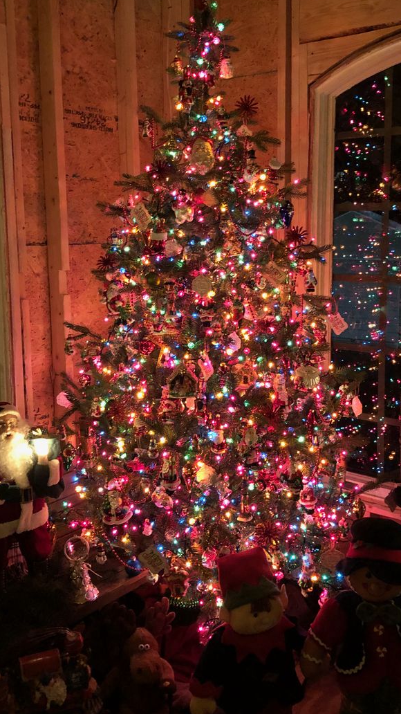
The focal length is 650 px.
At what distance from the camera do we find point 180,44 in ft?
10.3

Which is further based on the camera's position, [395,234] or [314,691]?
[395,234]

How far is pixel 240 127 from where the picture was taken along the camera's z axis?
10.2 ft

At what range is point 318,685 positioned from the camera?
9.52ft

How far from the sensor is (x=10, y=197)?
3.76 meters

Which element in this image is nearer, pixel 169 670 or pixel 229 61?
pixel 169 670

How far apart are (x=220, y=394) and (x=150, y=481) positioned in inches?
23.1

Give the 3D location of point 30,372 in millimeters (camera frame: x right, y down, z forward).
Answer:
(-1038, 93, 3985)

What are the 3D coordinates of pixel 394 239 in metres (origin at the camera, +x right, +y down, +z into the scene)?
(1.19, -0.72, 3.98)

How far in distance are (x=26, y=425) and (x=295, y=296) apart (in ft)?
4.77

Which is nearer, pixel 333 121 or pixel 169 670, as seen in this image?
pixel 169 670

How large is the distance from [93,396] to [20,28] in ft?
7.51

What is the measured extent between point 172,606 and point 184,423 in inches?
35.2

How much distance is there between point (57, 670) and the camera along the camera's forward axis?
8.23 feet

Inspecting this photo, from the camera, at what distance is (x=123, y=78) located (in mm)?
4347

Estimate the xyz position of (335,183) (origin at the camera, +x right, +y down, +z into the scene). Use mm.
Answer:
(875, -1122, 4180)

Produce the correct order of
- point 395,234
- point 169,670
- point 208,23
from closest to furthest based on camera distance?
point 169,670
point 208,23
point 395,234

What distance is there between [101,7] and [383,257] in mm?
2492

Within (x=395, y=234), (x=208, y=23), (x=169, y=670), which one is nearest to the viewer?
(x=169, y=670)

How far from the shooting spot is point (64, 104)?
4094 millimetres

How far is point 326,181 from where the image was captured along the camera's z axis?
4175 millimetres

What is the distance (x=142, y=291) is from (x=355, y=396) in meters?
1.25

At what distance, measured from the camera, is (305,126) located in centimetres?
412
